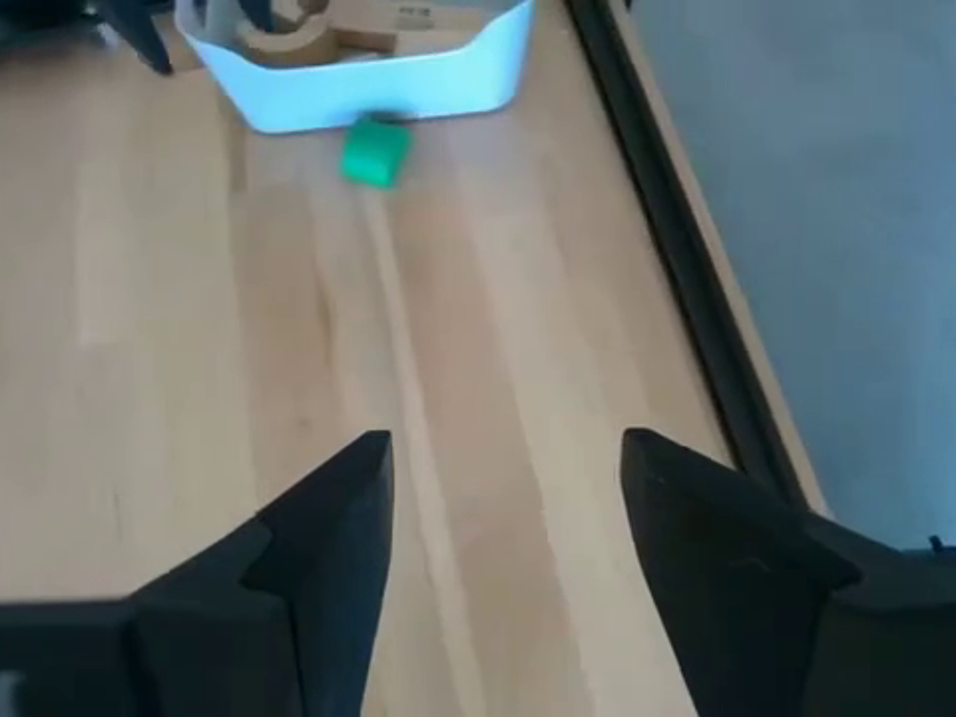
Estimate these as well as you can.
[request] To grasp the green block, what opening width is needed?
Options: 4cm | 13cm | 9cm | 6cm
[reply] 4cm
